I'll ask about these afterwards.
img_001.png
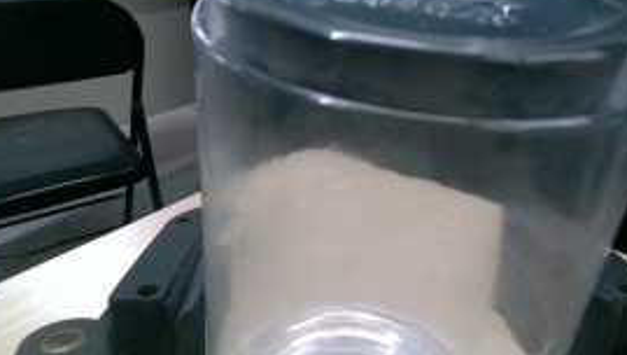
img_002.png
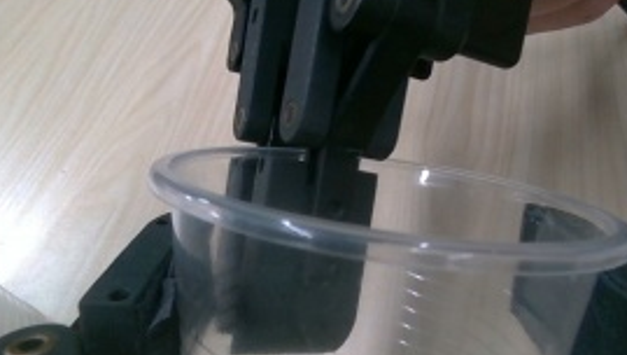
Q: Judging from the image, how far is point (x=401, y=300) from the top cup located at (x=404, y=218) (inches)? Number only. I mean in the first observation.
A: 0.4
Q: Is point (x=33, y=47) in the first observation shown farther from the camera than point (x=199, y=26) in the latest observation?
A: yes
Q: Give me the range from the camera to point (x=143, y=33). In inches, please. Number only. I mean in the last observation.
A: 13.9
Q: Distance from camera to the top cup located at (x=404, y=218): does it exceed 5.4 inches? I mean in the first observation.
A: no
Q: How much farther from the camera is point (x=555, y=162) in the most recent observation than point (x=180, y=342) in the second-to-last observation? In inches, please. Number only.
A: 5.0
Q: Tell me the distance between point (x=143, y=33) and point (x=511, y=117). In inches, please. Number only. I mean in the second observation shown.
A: 10.0
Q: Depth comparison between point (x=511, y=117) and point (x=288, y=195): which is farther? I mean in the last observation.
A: point (x=511, y=117)
